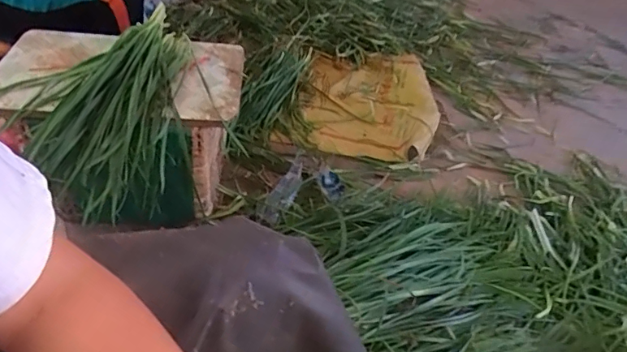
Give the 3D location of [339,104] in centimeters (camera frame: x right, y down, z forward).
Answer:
(7.9, -22.2, 147.6)

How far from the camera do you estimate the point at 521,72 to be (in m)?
1.854

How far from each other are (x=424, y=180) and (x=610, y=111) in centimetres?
86.7

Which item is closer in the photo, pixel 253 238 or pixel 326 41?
pixel 253 238

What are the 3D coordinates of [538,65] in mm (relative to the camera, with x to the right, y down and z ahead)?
(908, -447, 1925)

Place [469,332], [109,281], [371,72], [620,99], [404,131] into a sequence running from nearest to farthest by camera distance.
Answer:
[109,281]
[469,332]
[404,131]
[371,72]
[620,99]

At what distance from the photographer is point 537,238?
3.508 ft

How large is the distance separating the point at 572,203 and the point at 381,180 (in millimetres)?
499

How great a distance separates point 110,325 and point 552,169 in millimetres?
1403

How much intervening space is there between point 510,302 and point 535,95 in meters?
1.005

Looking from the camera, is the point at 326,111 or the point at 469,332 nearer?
the point at 469,332

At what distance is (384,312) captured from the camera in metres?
0.796

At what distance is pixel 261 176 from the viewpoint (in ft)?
3.970

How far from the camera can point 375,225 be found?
3.398 feet

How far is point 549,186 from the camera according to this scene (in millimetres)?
1279

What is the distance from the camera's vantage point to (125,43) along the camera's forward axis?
93.7cm

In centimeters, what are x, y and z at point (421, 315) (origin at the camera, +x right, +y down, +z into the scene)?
(19.0, 24.4, 83.6)

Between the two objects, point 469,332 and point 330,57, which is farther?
point 330,57

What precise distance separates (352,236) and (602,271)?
53.9cm

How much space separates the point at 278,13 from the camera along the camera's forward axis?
1.710 m

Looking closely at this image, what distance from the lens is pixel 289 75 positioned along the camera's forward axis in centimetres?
149.8

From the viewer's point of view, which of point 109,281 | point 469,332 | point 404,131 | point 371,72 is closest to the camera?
point 109,281

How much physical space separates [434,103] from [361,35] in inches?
14.65
